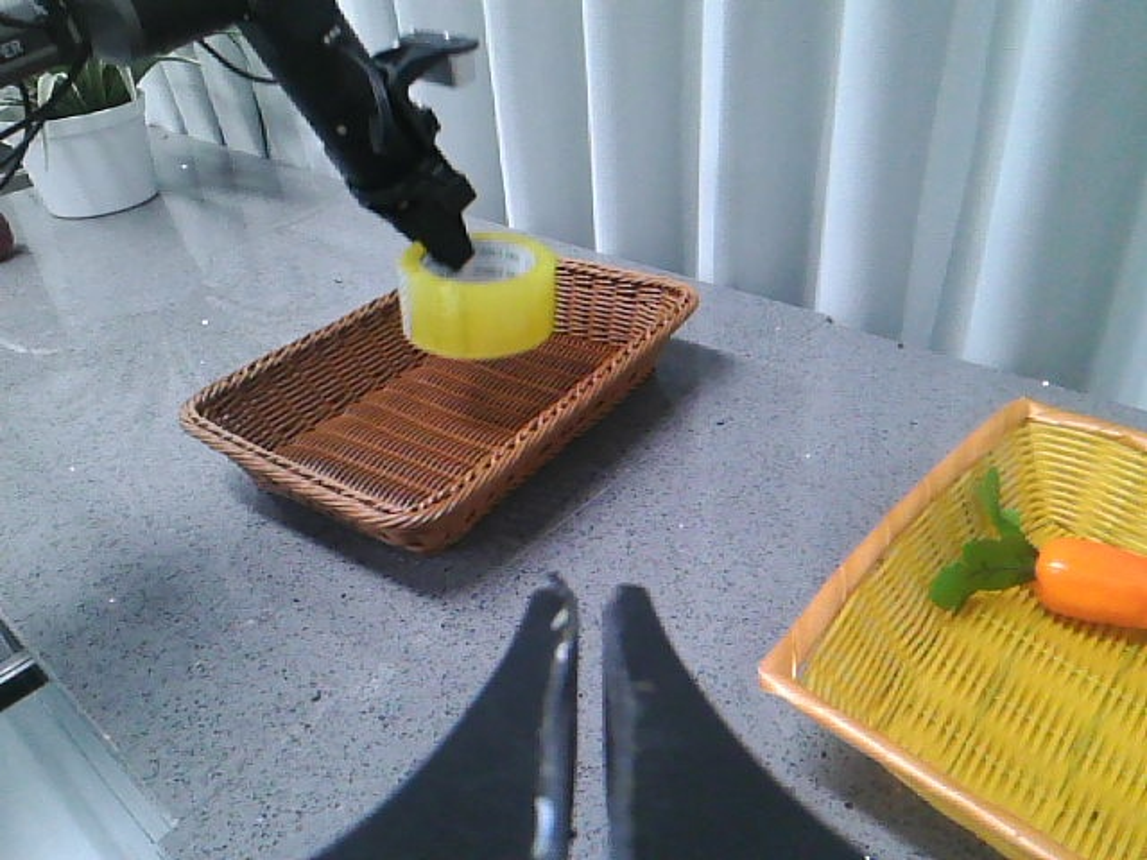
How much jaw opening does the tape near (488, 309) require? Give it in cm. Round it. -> about 11 centimeters
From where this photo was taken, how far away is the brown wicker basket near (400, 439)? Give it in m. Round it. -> about 0.65 meters
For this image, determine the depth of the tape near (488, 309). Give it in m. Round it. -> about 0.60 meters
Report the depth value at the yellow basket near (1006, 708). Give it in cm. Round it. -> about 42 centimeters
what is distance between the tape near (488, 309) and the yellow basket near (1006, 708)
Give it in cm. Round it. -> about 38 centimeters
